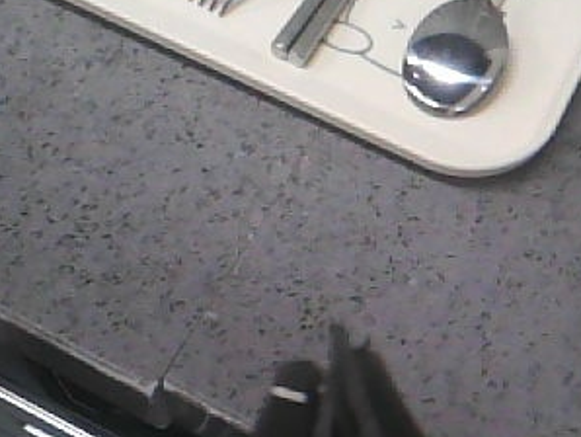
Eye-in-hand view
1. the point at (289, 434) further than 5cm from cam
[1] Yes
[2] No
1
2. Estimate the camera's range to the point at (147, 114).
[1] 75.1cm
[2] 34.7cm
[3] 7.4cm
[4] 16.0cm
2
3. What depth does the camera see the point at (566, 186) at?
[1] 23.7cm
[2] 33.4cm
2
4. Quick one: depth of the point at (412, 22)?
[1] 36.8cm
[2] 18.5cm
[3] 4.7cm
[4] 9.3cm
1
